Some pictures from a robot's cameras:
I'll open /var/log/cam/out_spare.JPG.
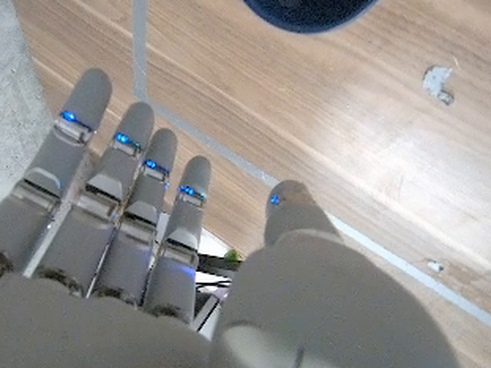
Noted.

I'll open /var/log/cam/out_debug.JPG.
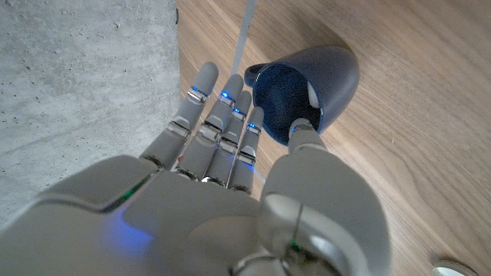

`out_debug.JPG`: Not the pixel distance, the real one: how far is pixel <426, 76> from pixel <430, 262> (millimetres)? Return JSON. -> {"answer_mm": 229}
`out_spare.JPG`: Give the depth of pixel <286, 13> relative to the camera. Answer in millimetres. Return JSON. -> {"answer_mm": 202}
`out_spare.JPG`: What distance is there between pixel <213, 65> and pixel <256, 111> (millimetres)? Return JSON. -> {"answer_mm": 65}
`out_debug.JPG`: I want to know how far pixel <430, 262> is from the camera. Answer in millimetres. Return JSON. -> {"answer_mm": 226}
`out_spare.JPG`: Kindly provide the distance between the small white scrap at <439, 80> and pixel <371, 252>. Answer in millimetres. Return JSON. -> {"answer_mm": 245}
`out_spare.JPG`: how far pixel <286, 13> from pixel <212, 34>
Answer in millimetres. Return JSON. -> {"answer_mm": 171}
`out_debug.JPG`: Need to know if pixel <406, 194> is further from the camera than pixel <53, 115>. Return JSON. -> {"answer": false}
